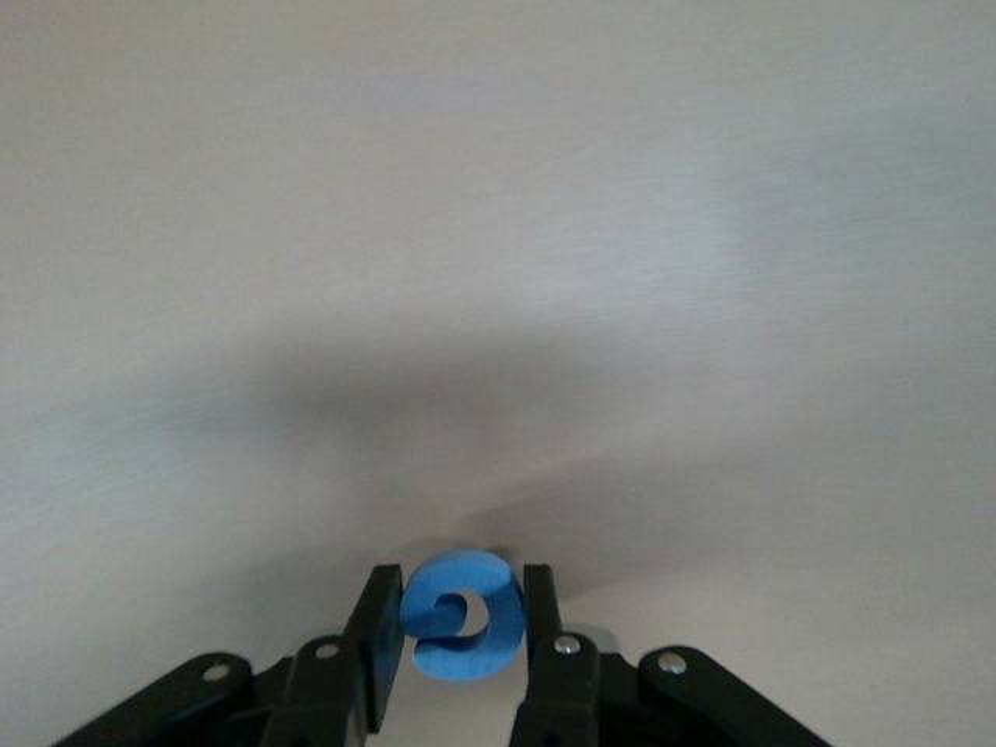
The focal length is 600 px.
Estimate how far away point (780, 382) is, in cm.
17.5
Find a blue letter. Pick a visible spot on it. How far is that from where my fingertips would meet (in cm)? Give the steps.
Where the fingertips would meet: at (461, 595), depth ≈ 16.4 cm
Blue letter: at (458, 618), depth ≈ 15.0 cm
Ahead = object depth − fingertip depth = 15.0 − 16.4 = -1.4 cm
Right of the fingertips ≈ 0.0 cm
Down from the fingertips ≈ 0.1 cm
Straight-line distance = √(ahead² + right² + down²) = √((-1.4)² + 0.0² + 0.1²) = 1.4 cm
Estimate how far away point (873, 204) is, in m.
0.171
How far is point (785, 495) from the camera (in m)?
0.177
